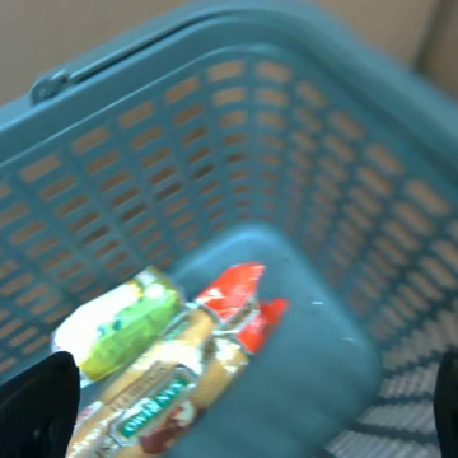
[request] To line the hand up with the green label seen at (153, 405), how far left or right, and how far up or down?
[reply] 8.1 cm to the left, 21.5 cm down
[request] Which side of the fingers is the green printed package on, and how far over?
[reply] 12.6 cm to the left
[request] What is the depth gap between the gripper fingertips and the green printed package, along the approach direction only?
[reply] 22.7 cm
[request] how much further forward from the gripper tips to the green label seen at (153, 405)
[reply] 17.7 cm
